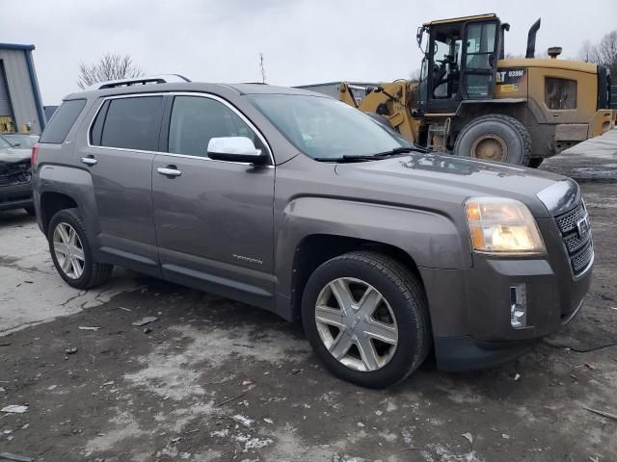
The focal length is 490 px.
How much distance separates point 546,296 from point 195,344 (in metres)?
2.35

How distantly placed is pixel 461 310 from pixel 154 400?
5.98 ft

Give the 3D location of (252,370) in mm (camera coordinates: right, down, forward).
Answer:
(-366, 903, 3191)

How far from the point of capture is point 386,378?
2.82 m

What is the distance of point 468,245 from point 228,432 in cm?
157

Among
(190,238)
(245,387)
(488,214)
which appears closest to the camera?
(488,214)

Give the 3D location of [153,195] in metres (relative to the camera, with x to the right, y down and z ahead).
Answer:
(-1.19, -0.27, 3.77)

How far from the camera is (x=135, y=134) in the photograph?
4066 mm

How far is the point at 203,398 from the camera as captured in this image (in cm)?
288

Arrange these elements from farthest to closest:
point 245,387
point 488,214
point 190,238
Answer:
point 190,238
point 245,387
point 488,214

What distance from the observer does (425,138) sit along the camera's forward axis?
1130cm

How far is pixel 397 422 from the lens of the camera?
2619 mm

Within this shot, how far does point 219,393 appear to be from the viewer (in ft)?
9.64

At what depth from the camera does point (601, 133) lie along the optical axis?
9.46 m

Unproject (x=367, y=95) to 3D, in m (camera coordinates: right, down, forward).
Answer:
(1.40, -3.19, 11.61)

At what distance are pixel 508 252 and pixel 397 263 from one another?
60 centimetres

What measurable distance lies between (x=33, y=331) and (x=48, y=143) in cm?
188

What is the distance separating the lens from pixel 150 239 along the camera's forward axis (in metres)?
3.91

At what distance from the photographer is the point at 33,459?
95.1 inches

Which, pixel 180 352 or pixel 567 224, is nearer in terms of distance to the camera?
pixel 567 224

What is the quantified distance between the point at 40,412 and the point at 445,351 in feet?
7.58
